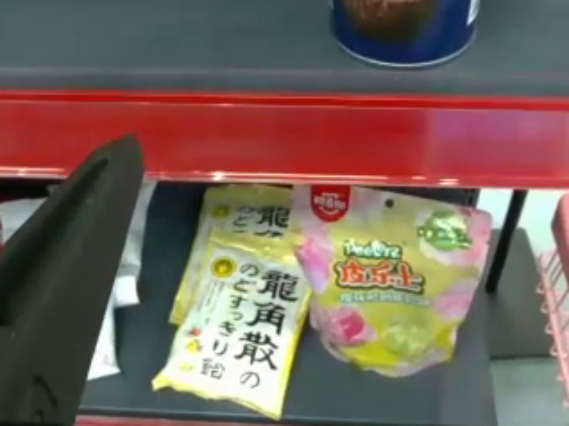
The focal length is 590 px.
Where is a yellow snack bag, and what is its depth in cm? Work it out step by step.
Pixel: (390, 249)
Edge pixels: (301, 266), (471, 300)
Size in the image = √((471 − 301)² + (300 − 266)²) = 173 px
Physical size ≈ 15.8 cm
Distance = focal length × physical size ÷ size in the image = 590 × 15.8 ÷ 173 = 53.9 cm
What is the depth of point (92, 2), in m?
0.303
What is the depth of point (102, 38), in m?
0.277
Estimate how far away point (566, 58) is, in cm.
26.8
